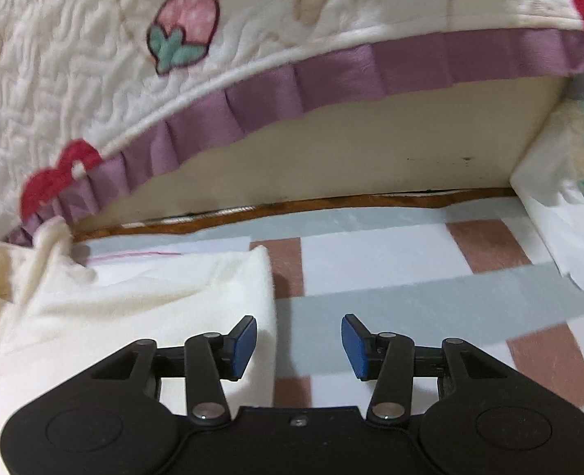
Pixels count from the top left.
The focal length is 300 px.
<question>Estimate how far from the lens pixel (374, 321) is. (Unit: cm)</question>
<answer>Around 19.7cm</answer>
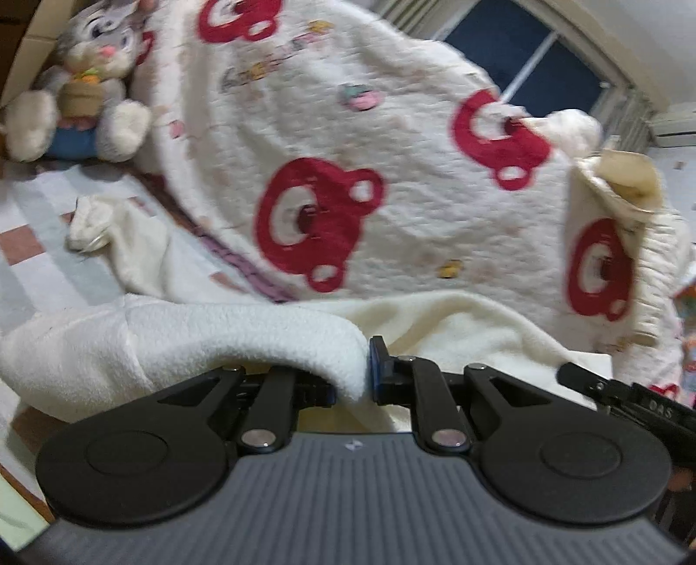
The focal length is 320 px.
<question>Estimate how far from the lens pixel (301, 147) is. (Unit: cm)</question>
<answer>Around 55.0cm</answer>
